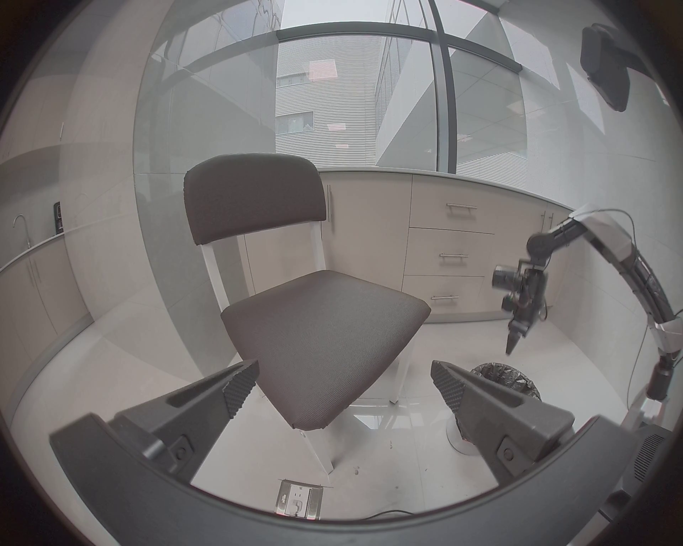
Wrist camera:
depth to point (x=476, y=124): 34.8 inches
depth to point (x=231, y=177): 13.8 inches
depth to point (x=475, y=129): 35.4 inches
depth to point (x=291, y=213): 19.3 inches
